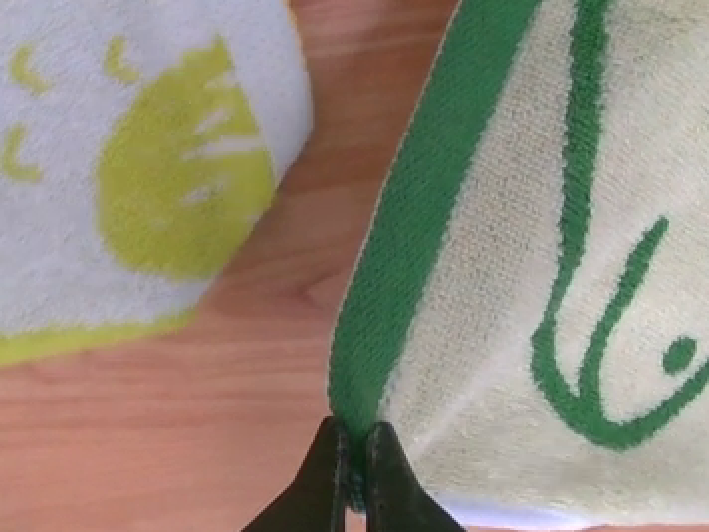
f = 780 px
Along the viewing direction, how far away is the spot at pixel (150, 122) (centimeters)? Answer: 16.1
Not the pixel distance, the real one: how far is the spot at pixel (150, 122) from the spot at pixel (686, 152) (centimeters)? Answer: 12.0
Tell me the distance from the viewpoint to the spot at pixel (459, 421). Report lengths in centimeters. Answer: 18.8
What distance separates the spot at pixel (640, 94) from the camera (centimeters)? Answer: 17.4
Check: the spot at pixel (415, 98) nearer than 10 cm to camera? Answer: No.
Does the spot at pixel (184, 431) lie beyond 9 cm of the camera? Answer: Yes.
